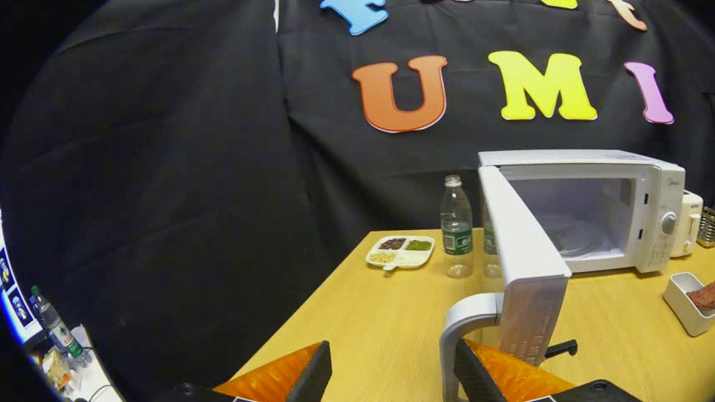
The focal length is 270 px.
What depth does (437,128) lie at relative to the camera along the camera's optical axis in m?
0.747

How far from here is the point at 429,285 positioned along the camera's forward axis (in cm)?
46.1

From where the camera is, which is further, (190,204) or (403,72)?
(403,72)

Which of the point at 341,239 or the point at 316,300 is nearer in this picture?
the point at 316,300

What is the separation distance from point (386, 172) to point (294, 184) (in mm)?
294

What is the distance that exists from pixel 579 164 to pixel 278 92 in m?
0.856

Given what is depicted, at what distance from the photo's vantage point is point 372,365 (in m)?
0.291

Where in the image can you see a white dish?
(681, 306)

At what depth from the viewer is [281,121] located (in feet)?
2.681

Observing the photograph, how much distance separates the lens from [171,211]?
0.573m

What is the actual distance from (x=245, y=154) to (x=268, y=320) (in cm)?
57.2

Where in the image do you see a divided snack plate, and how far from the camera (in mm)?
(401, 251), 605 mm

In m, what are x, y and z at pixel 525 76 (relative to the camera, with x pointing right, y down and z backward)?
(0.488, -0.461, -0.627)

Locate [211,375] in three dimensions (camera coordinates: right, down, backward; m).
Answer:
(-0.477, 0.558, -0.551)

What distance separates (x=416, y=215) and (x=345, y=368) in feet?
1.919

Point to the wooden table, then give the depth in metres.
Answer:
[366,343], 0.337 metres

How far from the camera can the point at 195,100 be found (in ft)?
2.001

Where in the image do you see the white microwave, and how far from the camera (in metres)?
(602, 208), 0.385 metres

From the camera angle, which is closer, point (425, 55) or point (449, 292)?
point (449, 292)

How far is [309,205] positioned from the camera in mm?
877

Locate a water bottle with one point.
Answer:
(456,227)

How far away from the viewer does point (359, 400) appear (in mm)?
233
